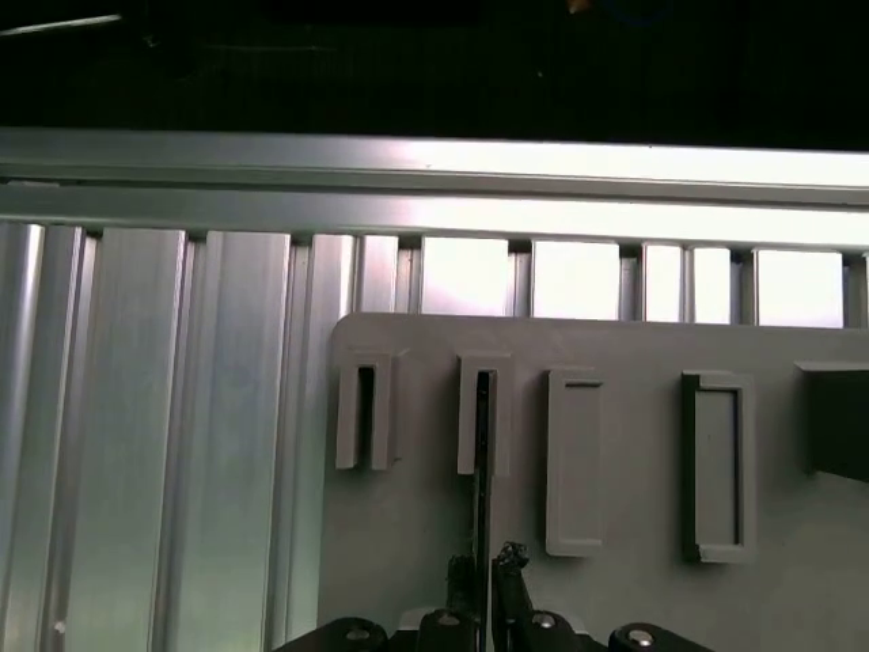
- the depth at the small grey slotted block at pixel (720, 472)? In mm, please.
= 170
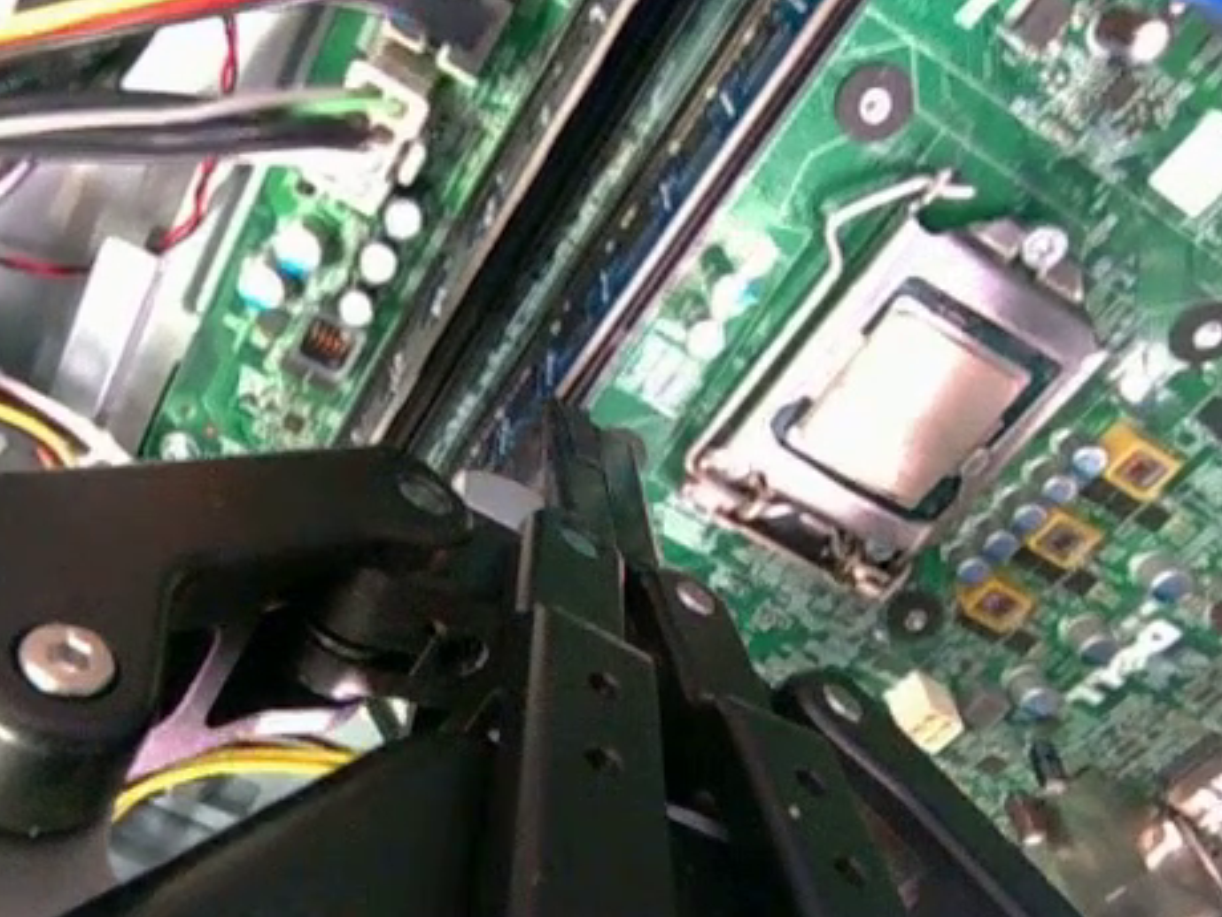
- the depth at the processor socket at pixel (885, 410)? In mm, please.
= 189
